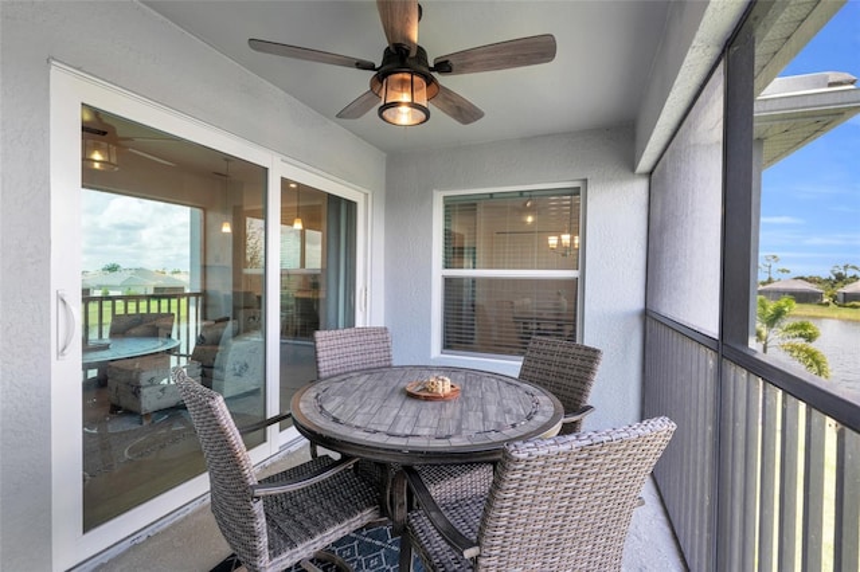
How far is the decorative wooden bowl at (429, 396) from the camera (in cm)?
174.9
